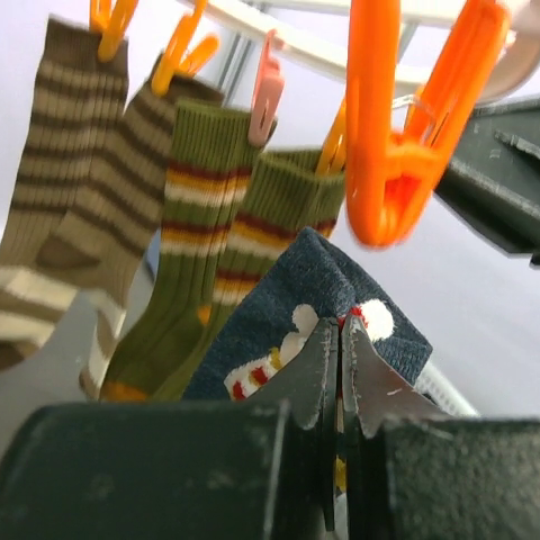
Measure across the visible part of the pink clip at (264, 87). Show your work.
Physical size ≈ 1.5 cm
Edges: (254, 85), (282, 91)
Apparent size = √((282 - 254)² + (91 - 85)²) = 29 px
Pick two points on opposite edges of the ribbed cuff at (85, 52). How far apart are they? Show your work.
Physical size ≈ 1.9 cm
Edges: (81, 70), (92, 32)
Apparent size = √((92 - 81)² + (70 - 32)²) = 40 px
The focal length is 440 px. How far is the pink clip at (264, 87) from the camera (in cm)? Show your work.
Distance from the camera = focal length × physical size / apparent size = 440 × 1.5 / 29 = 22.8 cm
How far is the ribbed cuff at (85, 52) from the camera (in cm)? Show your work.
Distance from the camera = focal length × physical size / apparent size = 440 × 1.9 / 40 = 20.9 cm
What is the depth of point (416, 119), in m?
0.108
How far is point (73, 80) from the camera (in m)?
0.211
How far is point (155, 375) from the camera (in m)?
0.312
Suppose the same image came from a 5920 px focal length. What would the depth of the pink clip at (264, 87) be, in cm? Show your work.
Distance from the camera = focal length × physical size / apparent size = 5920 × 1.5 / 29 = 306.2 cm
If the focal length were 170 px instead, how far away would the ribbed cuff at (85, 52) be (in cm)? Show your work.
Distance from the camera = focal length × physical size / apparent size = 170 × 1.9 / 40 = 8.1 cm
